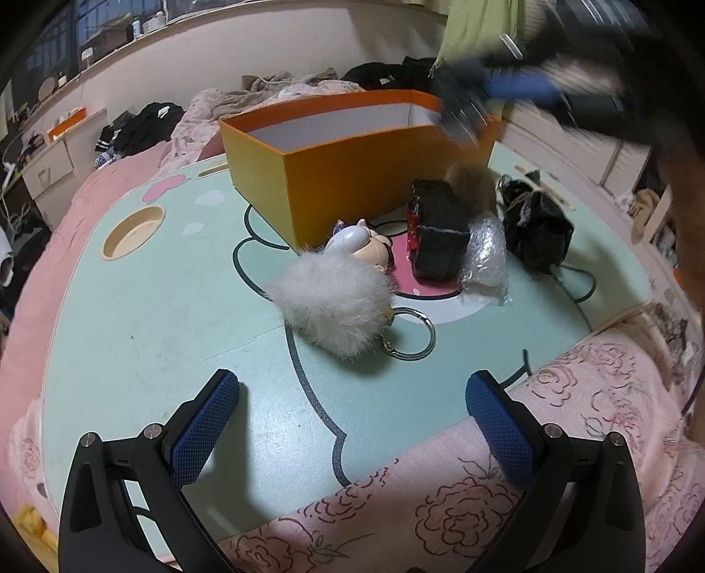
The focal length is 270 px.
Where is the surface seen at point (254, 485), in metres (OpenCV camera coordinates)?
(-0.039, 0.079, 0.087)

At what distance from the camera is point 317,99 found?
20.2 cm

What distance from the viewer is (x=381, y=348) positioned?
12.7cm

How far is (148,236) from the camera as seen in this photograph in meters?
0.182

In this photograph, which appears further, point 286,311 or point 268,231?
point 268,231

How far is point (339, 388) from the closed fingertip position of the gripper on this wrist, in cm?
1.7

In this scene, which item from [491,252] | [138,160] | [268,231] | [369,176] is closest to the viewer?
[491,252]

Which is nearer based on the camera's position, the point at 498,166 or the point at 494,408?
the point at 494,408

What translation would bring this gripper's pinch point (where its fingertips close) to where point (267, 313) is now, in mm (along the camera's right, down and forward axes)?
(-43, -25, 8)

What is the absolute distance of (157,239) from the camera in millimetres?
180

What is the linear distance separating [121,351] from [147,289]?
4.8 centimetres

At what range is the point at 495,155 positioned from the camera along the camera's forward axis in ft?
0.977

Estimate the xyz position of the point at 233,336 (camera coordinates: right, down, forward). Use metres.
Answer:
(-0.060, 0.022, 0.130)

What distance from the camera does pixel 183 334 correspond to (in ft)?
0.424

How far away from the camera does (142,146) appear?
0.775m

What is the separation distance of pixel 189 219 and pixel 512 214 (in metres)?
0.253

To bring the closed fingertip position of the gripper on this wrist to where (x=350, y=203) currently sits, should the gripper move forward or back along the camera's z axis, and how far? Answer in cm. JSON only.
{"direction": "forward", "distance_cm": 2.9}

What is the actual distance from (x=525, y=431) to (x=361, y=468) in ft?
0.213

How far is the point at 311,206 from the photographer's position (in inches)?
5.59

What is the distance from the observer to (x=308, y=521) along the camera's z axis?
0.238 ft

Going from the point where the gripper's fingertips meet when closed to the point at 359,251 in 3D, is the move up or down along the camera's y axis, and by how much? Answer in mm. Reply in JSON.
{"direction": "up", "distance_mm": 55}

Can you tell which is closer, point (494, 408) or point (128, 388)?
point (494, 408)

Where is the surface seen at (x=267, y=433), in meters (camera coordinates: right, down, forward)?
(-0.035, 0.059, 0.102)

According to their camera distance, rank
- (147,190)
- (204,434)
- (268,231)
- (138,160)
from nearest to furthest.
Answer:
(204,434)
(268,231)
(147,190)
(138,160)

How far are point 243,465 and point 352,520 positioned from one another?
0.051 metres

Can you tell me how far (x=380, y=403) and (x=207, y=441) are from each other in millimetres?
73

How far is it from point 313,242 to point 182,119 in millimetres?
1073
